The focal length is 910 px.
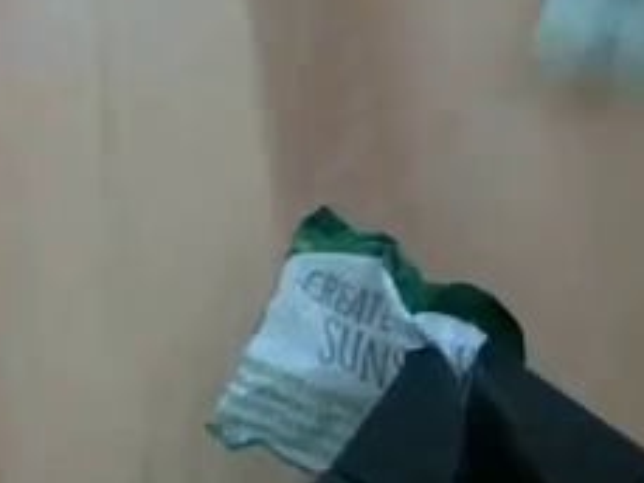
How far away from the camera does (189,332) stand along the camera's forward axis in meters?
0.133

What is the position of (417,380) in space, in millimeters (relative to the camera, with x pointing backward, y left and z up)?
(-96, -10, -15)

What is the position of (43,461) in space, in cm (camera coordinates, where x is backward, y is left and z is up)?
(-12.7, 3.8, -3.0)

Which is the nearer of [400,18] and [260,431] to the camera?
[260,431]

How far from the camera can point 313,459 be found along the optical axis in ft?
0.383

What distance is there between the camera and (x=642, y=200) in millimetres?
141

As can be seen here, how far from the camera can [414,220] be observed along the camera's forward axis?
0.454 feet

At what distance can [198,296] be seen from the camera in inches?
5.29

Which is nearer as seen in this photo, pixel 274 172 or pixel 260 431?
pixel 260 431

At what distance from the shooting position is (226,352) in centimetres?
13.2

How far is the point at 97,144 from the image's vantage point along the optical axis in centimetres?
14.1

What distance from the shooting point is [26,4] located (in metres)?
0.147

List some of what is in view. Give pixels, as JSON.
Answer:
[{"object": "crumpled packet", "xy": [338, 346]}]

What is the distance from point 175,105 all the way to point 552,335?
0.221ft

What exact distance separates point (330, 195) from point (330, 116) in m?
0.013

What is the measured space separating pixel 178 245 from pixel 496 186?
0.049 metres

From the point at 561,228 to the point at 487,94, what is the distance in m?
0.025
